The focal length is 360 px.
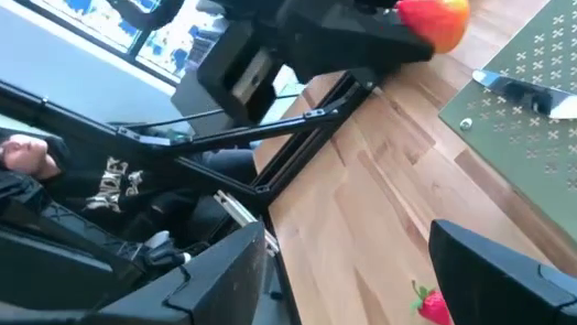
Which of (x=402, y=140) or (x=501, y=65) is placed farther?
(x=402, y=140)

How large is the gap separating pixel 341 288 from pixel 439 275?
416 millimetres

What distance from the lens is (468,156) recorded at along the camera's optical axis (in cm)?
41.3

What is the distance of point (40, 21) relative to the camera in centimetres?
310.8

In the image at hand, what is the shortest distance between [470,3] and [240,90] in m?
0.471

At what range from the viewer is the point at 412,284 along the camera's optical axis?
405 millimetres

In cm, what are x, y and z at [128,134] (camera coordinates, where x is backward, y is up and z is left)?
(-55.3, 4.1, 23.7)

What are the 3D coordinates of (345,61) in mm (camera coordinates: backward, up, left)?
(-205, 58, -33)

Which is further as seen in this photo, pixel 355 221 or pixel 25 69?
pixel 25 69

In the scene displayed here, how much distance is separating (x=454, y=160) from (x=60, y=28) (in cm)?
366.5

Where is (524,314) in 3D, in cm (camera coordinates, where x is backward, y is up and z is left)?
(-6.1, -2.8, -4.4)

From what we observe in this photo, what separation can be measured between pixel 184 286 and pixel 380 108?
0.543 metres

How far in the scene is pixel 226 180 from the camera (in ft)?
2.134

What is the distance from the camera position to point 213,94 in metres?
0.188

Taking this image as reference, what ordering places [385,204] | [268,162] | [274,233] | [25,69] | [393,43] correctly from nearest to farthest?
[393,43], [385,204], [274,233], [268,162], [25,69]

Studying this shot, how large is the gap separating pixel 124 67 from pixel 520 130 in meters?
3.685

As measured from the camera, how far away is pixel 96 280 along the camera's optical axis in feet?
2.440

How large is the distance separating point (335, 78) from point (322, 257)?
34.3 centimetres

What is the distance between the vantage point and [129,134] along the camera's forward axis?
1.821ft

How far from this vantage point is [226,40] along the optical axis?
18.7 centimetres

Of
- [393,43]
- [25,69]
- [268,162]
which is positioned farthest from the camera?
[25,69]

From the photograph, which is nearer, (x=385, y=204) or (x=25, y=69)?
(x=385, y=204)

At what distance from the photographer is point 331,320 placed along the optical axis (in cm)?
47.6
